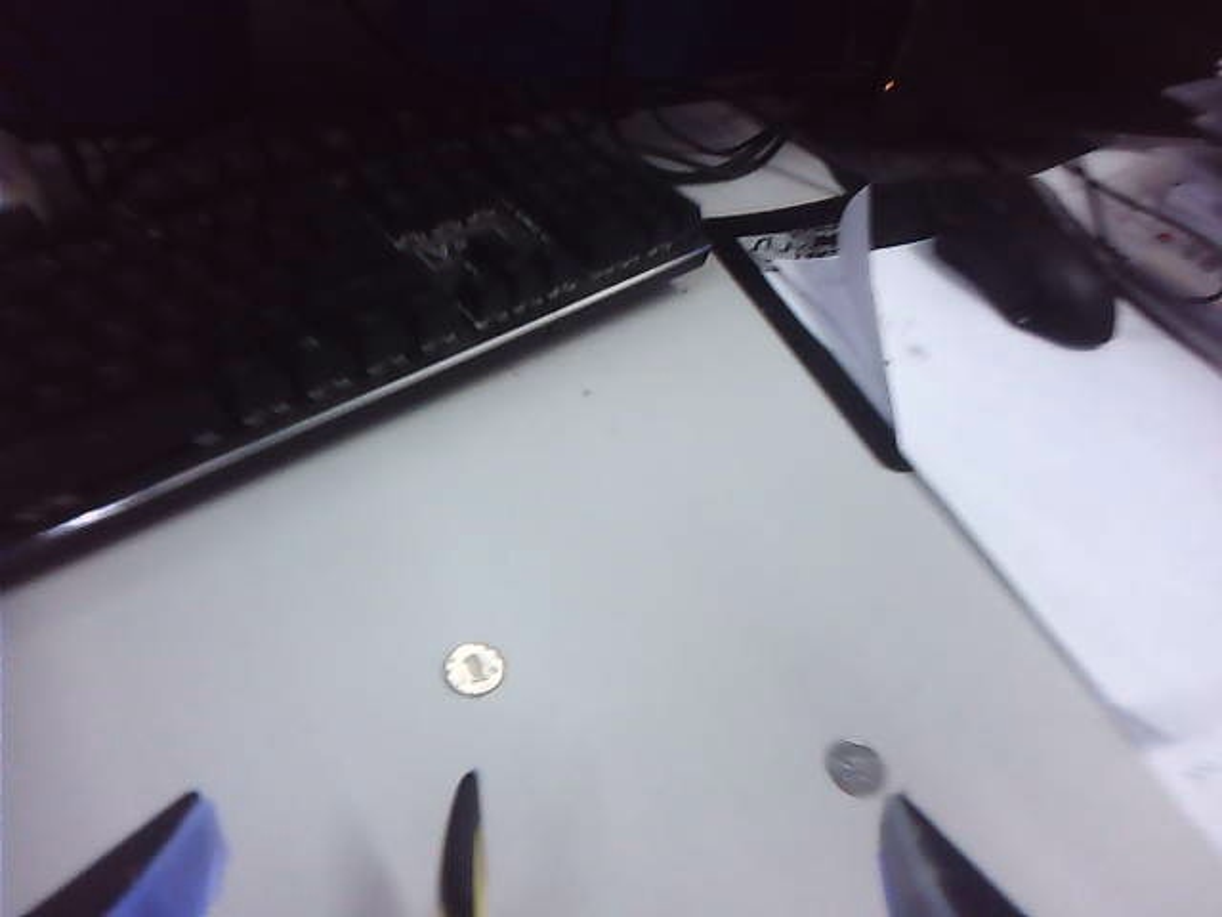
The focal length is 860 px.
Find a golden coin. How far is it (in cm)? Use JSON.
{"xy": [476, 667], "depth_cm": 27.3}
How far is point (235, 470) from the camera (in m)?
0.31
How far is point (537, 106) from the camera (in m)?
0.42
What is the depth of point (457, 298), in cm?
34.5
